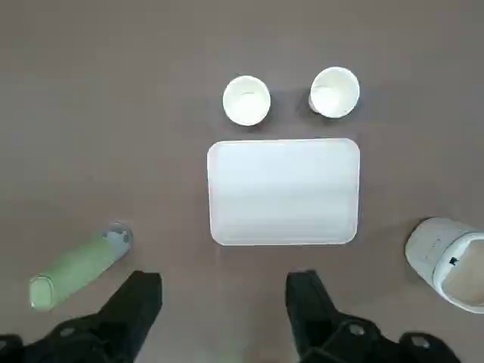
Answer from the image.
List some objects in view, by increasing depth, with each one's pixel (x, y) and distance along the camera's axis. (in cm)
white container: [448, 255]; 48.0 cm
green bottle: [70, 273]; 48.8 cm
white cup: [334, 92]; 50.5 cm
white cup: [246, 99]; 51.4 cm
white container: [292, 192]; 60.5 cm

